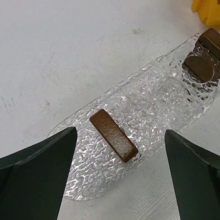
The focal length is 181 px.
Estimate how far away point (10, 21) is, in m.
0.311
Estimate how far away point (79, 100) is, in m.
0.274
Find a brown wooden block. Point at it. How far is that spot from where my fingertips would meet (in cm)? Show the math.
Where the fingertips would meet: pixel (120, 132), depth ≈ 14.9 cm
Brown wooden block: pixel (113, 134), depth ≈ 17.9 cm
Forward = object depth - fingertip depth = 17.9 - 14.9 = 3.0 cm
Right of the fingertips ≈ -0.7 cm
Down from the fingertips ≈ 0.6 cm
Distance = √(forward² + right² + down²) = √(3.0² + (-0.7)² + 0.6²) = 3.1 cm
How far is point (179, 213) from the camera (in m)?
0.109
